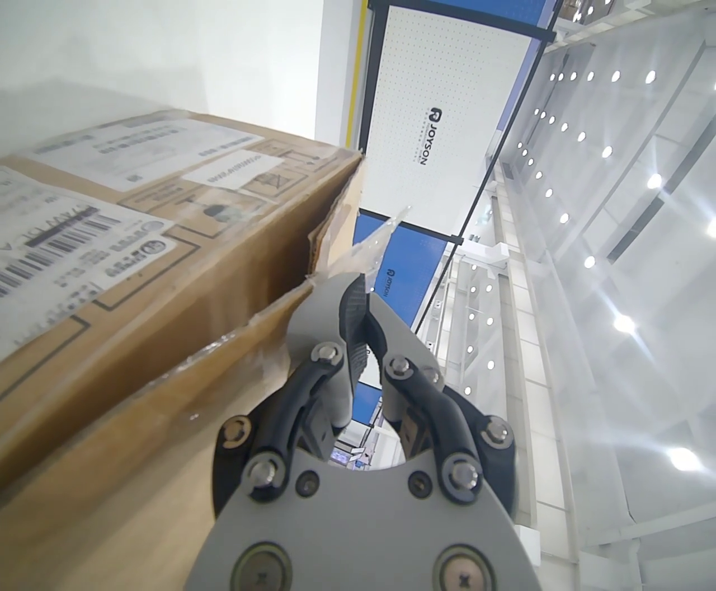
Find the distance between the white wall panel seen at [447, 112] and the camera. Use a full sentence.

In camera coordinates, the white wall panel seen at [447, 112] has a depth of 187.2 cm.

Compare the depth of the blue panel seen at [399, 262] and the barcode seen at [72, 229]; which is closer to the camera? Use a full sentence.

Measured from the camera, the closer of the blue panel seen at [399, 262] and the barcode seen at [72, 229] is the barcode.

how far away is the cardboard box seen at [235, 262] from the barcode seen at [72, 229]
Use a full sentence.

The segment joining the barcode seen at [72, 229] and the cardboard box seen at [235, 262] has a length of 5.6 cm.

